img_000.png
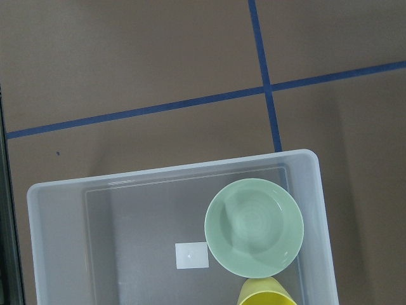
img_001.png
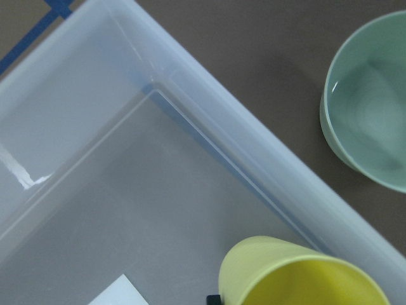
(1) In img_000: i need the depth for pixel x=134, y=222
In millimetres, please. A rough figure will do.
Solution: 420 millimeters
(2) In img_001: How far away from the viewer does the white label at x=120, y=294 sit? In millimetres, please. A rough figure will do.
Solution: 226 millimeters
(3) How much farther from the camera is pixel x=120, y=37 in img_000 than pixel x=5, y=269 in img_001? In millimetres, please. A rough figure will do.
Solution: 204 millimeters
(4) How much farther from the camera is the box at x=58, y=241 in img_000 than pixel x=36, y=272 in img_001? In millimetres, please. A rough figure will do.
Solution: 191 millimeters
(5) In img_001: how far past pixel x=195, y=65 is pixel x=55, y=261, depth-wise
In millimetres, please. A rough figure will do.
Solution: 95 millimeters
